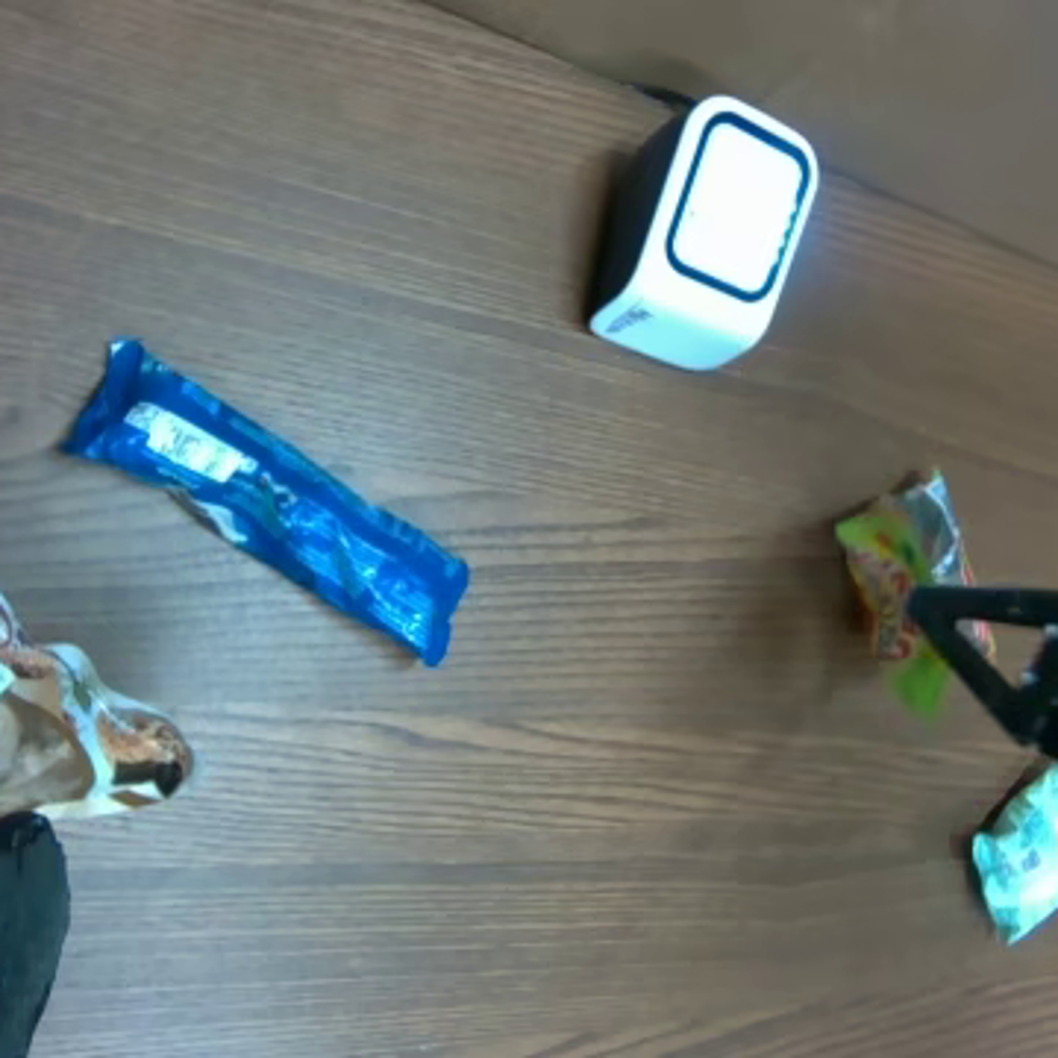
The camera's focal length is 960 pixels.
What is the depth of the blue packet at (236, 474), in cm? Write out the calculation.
Physical span: about 18.4 cm
Edge pixels: (99, 394), (457, 604)
Span in the image = sqrt((457 - 99)^2 + (604 - 394)^2) = 415 px
Distance from the camera = focal length * physical span / span in the image = 960 * 18.4 / 415 = 42.6 cm
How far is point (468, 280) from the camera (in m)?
0.510
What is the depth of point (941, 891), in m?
0.653
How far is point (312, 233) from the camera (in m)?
0.471
